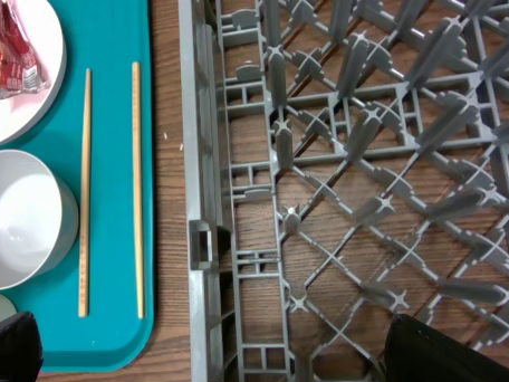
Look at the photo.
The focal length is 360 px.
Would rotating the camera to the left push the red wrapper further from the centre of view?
no
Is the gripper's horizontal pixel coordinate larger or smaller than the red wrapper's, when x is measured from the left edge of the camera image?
larger
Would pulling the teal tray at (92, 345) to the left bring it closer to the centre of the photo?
no
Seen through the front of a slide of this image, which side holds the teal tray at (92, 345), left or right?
left
